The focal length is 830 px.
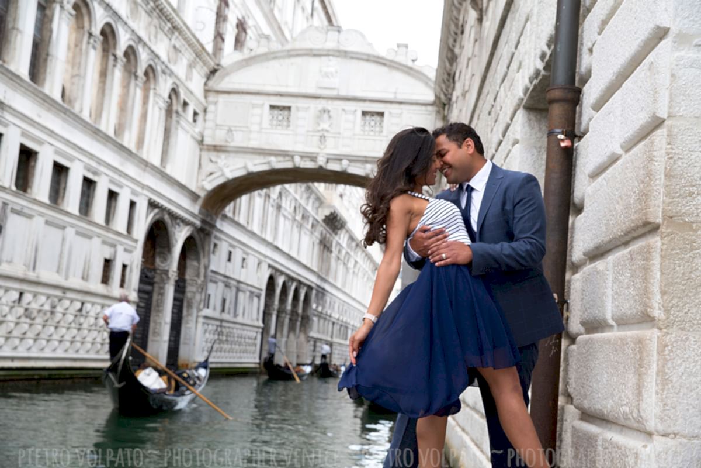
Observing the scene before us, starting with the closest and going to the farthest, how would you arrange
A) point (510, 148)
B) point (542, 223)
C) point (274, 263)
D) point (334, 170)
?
1. point (542, 223)
2. point (510, 148)
3. point (334, 170)
4. point (274, 263)

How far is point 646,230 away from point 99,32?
11854 millimetres

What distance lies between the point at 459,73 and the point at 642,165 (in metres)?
8.53

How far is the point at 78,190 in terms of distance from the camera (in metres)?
12.1

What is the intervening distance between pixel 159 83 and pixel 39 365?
5951mm

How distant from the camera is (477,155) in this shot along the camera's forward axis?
2.56 m

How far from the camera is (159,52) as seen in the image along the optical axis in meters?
14.9

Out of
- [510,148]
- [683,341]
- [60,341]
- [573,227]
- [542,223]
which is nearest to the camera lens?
[683,341]

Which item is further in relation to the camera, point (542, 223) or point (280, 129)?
point (280, 129)

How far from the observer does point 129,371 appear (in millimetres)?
8164

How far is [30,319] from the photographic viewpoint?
1098 cm

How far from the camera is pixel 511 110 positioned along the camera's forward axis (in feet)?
14.2

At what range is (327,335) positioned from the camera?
34.3m

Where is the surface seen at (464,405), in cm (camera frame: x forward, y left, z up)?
(566, -78, -117)

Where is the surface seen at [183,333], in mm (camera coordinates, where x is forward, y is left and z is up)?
(17766, 3583, -2127)

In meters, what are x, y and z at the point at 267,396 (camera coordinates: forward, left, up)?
(13.14, 1.32, -2.58)

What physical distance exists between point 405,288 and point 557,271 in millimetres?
781

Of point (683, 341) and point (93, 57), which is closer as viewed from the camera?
point (683, 341)

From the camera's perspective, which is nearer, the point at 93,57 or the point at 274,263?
the point at 93,57

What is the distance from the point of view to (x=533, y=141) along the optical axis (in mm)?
3986

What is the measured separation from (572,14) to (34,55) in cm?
969

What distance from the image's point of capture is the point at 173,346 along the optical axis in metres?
17.5

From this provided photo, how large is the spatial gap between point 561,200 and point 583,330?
1.77 feet
